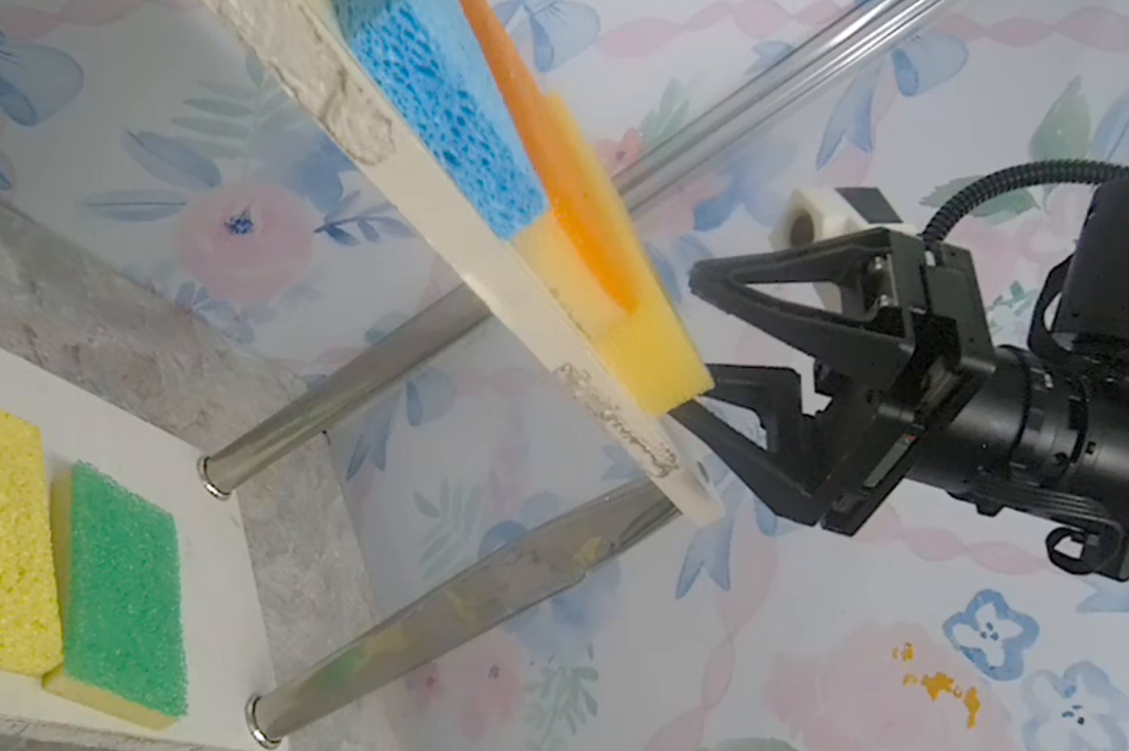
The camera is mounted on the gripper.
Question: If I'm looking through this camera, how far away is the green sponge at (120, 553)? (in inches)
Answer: Approximately 19.2in

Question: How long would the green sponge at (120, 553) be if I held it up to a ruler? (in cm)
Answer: Approximately 11.4cm

